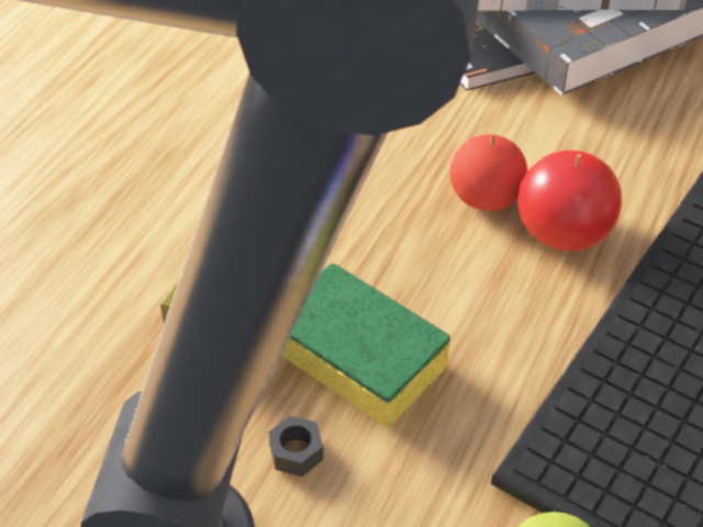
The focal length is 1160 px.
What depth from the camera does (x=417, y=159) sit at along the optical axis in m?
0.942

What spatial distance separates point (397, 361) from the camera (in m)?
0.761

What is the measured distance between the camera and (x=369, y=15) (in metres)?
0.337

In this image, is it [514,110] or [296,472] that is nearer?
[296,472]

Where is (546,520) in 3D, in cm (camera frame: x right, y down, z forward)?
(11.2, 14.7, 66.3)

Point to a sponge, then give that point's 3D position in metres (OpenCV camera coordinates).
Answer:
(366, 345), at (0.010, 0.054, 0.770)

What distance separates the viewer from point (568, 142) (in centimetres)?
95.7

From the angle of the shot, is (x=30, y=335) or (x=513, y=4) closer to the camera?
(x=30, y=335)

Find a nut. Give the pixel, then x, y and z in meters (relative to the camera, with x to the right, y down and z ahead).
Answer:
(296,433), at (-0.036, 0.111, 0.754)

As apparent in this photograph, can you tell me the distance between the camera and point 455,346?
2.666ft

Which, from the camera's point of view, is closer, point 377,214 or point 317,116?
point 317,116

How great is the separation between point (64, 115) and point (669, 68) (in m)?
0.528

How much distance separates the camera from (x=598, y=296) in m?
0.844

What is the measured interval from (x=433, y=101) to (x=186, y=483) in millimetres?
294

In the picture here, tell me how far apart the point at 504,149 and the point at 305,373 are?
0.230 m

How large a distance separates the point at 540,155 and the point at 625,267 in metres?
0.133

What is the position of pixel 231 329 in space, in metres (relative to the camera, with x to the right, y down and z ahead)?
(-0.050, 0.027, 0.477)

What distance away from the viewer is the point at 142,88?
1.002 metres

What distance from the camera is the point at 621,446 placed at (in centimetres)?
73.7
